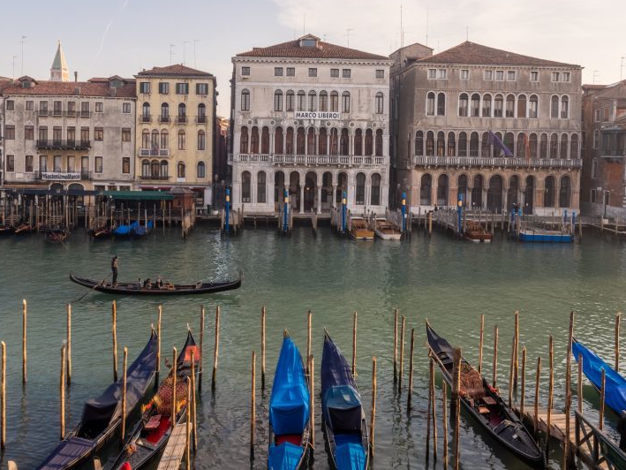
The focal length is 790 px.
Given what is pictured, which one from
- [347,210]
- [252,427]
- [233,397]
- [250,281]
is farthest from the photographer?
[347,210]

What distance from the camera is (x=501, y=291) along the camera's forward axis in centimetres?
2801

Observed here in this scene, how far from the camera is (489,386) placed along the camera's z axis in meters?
14.8

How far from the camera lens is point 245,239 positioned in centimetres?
4250

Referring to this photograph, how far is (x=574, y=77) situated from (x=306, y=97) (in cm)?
1666

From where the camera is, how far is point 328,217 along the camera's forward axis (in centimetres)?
4965

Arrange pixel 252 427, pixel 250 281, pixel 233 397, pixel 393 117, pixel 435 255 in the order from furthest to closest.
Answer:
pixel 393 117, pixel 435 255, pixel 250 281, pixel 233 397, pixel 252 427

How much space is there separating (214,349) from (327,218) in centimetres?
3252

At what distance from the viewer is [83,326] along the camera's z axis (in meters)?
21.6

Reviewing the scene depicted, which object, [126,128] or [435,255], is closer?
[435,255]

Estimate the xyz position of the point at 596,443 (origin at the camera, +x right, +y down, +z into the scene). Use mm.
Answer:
(4078, 2996, 11355)

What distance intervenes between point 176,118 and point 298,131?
7.81 metres

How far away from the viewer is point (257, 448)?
13335 millimetres

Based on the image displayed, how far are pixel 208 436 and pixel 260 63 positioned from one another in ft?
122

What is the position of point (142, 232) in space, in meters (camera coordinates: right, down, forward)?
(-9.32, -0.11, 42.92)

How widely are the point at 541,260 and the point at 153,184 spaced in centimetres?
2508

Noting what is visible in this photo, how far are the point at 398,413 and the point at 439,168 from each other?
35.9 meters

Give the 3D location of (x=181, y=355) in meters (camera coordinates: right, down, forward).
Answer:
(-3.01, 2.76, 17.88)

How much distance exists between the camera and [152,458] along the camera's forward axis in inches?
486

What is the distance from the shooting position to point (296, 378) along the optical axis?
45.6 feet

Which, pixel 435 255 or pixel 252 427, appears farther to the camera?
pixel 435 255

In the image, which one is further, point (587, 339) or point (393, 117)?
point (393, 117)

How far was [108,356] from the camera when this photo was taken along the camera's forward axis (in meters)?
18.5
